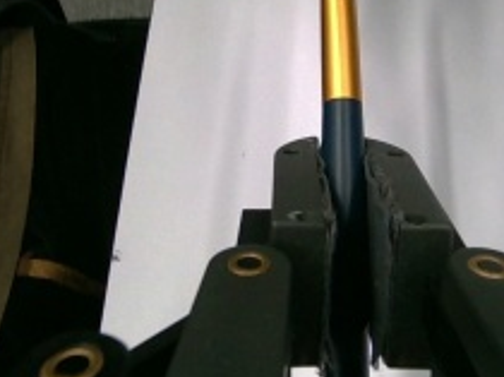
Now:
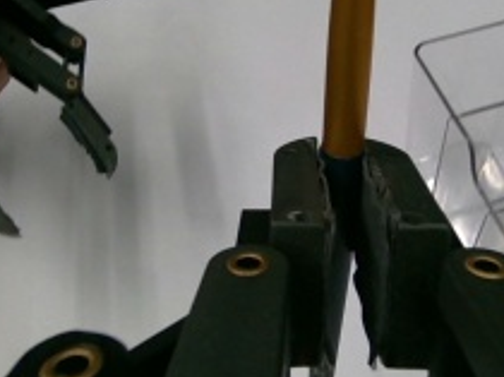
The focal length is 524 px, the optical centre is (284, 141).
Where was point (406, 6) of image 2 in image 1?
out of view
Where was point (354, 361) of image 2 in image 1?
out of view
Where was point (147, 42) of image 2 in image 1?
out of view
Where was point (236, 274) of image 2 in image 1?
on the gripper
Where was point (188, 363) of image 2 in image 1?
on the gripper
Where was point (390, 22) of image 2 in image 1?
out of view
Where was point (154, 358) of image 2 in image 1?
on the gripper
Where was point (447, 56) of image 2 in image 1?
out of view
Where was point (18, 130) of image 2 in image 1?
out of view
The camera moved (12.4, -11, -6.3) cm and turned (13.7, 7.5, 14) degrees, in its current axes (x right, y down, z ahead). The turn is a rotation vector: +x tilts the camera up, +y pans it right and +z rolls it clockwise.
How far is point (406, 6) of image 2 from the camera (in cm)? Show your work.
Same point in image 1: out of view, so can't triangulate
Estimated depth: about 42.0 cm
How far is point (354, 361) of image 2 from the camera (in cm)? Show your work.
Same point in image 1: out of view, so can't triangulate
Estimated depth: about 26.4 cm
